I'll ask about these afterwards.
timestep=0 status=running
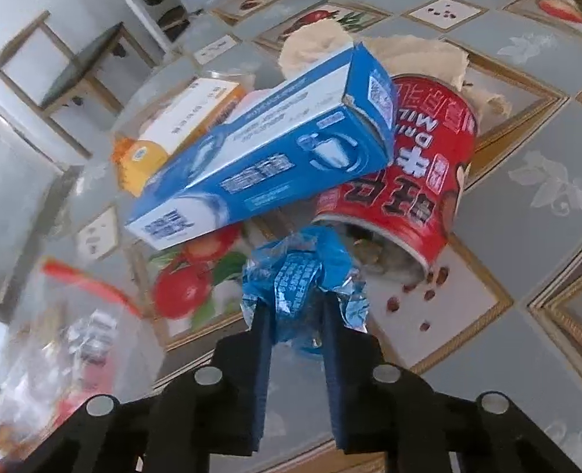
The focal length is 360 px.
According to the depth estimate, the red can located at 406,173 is 14.0 cm from the camera.
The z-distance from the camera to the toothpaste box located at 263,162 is 14.9 cm.
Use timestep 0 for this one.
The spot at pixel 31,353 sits 27.5 cm from the camera.
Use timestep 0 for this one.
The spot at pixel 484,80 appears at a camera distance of 22.3 cm.
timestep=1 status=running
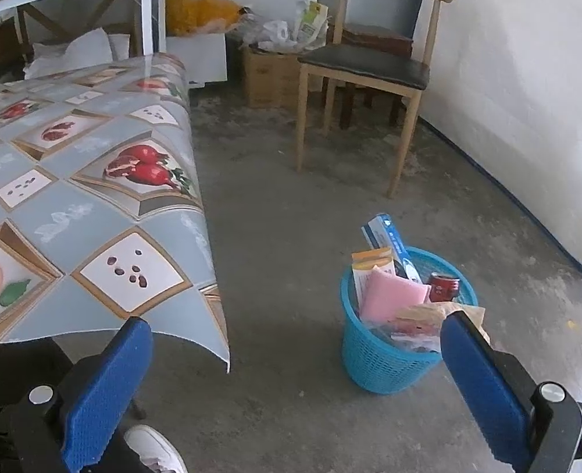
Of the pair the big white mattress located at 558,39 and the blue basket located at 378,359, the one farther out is the big white mattress.
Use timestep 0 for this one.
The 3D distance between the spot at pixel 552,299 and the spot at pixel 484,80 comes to 17.2 cm.
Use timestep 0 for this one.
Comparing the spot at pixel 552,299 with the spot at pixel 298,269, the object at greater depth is the spot at pixel 552,299.
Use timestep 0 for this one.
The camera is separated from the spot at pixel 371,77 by 12.9 cm.
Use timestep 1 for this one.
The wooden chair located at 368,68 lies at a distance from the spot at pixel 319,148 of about 46.7 cm.
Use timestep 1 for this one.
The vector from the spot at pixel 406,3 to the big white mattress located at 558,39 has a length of 102.8 cm.
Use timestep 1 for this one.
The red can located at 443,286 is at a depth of 59.6 cm.
